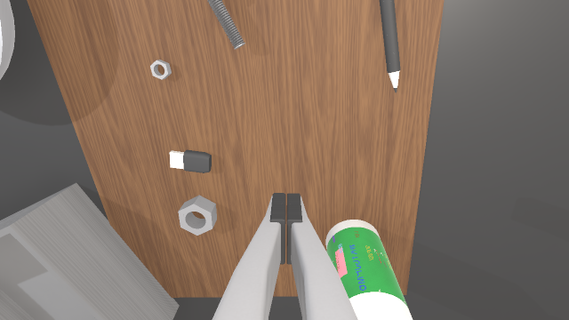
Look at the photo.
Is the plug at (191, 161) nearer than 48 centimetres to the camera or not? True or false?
true
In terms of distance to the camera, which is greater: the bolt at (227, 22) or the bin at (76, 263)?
the bin
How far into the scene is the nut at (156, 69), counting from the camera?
about 28.4 centimetres
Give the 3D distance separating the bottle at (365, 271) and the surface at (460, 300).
about 22.2 centimetres
